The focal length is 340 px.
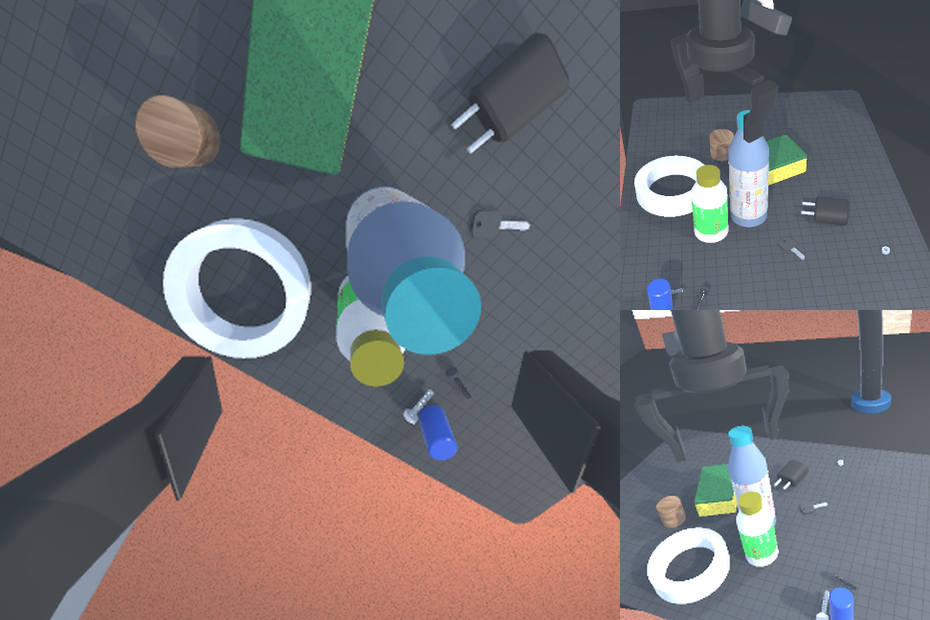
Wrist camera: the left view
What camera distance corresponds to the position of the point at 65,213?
278mm

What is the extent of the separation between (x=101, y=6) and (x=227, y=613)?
2245mm

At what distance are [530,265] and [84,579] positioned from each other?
1.508 meters

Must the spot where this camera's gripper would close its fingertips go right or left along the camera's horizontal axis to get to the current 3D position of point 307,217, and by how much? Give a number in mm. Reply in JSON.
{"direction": "left", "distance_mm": 20}

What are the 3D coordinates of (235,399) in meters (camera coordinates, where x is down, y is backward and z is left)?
(0.295, -1.153, 0.238)

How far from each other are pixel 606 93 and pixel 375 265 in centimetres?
22.7

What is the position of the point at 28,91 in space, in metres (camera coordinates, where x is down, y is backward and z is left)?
(-0.145, -0.246, 0.184)

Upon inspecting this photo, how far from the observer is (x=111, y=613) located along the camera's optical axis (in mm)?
1764

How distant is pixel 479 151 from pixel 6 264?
1.238m

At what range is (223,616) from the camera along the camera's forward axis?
5.614 feet

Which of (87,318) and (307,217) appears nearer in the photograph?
(307,217)

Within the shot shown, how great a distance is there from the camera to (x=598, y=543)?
130.4 centimetres

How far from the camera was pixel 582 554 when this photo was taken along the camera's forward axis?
4.396 feet

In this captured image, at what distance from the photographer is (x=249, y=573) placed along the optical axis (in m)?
1.553

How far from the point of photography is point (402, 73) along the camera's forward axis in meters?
0.215

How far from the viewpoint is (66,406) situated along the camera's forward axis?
1225 mm

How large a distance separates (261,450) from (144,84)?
1198 mm

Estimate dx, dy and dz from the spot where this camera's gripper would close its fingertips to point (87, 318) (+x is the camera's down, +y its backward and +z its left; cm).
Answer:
(0.0, -96.1, 66.3)

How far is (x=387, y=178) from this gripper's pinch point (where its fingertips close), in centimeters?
17.9

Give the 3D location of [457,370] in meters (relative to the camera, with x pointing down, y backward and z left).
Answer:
(0.054, -0.292, -0.135)

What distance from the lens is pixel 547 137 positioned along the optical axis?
0.219 m

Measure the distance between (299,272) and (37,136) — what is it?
0.664 ft
